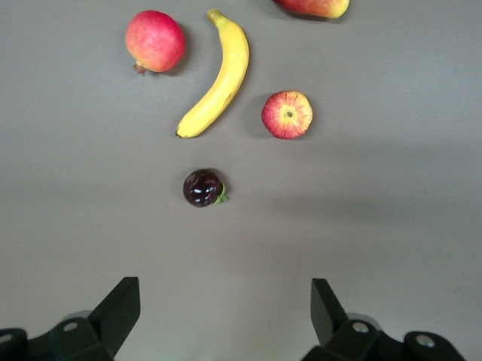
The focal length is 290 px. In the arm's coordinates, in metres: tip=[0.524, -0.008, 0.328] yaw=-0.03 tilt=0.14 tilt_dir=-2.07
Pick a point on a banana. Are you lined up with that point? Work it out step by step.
Banana: at (227, 84)
Where the gripper would land: (249, 179)
Error right in the image ~ -0.028 m
Error up in the image ~ 0.147 m
Image right, in the arm's axes = (cos(yaw), sin(yaw)) = (cos(-0.03), sin(-0.03)) = (1.000, -0.030)
Image up, in the arm's axes = (-sin(yaw), cos(yaw)) = (0.030, 1.000)
Move = error right * image right + error up * image up = -0.028 * (1.000, -0.030) + 0.147 * (0.030, 1.000) = (-0.024, 0.148) m
Target = tip + move = (0.524, -0.008) + (-0.024, 0.148) = (0.500, 0.140) m
Distance to move = sqrt((-0.024)**2 + 0.148**2) = 0.150 m
Lined up (within 0.02 m)? 0.150 >= 0.02, so no
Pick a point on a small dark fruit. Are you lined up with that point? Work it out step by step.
Small dark fruit: at (203, 188)
Where the gripper would land: (249, 179)
Error right in the image ~ -0.068 m
Error up in the image ~ -0.004 m
Image right, in the arm's axes = (cos(yaw), sin(yaw)) = (cos(-0.03), sin(-0.03)) = (1.000, -0.030)
Image up, in the arm's axes = (-sin(yaw), cos(yaw)) = (0.030, 1.000)
Move = error right * image right + error up * image up = -0.068 * (1.000, -0.030) + (-0.004) * (0.030, 1.000) = (-0.068, -0.002) m
Target = tip + move = (0.524, -0.008) + (-0.068, -0.002) = (0.456, -0.010) m
Distance to move = sqrt((-0.068)**2 + (-0.002)**2) = 0.068 m
Lined up (within 0.02 m)? 0.068 >= 0.02, so no
